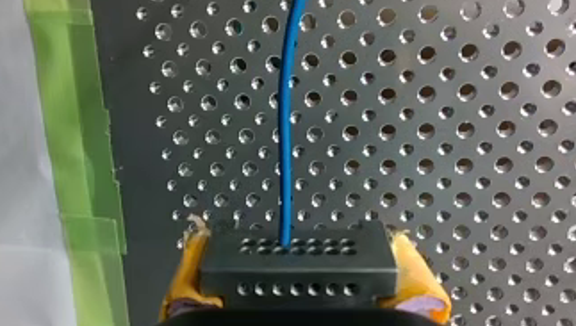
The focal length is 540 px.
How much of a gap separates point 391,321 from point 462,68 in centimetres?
21.9

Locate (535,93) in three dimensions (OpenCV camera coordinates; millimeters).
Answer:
(125, -35, 273)

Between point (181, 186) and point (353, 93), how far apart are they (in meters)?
0.12

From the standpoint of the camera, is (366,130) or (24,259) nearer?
(366,130)

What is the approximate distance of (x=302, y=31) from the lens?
11.11 inches

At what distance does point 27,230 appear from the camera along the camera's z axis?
36.0 centimetres

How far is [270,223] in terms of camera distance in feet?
1.06

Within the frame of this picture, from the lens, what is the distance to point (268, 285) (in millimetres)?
109

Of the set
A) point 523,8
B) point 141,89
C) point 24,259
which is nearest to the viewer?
point 523,8

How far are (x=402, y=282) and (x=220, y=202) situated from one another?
22.3cm

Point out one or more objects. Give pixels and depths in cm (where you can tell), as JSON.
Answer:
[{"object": "connector", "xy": [298, 260], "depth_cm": 11.1}, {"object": "blue cable", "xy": [288, 130]}, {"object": "perforated tabletop", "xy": [489, 130], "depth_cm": 28.3}]

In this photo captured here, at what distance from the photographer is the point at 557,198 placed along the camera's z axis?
289 mm

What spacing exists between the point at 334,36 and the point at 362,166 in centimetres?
7.3

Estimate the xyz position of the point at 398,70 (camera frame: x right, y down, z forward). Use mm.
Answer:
(57, -48, 281)

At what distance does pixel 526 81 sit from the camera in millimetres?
272

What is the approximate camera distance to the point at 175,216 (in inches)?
13.18

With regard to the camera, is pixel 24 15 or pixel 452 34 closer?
pixel 452 34

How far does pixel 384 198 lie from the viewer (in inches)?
12.21
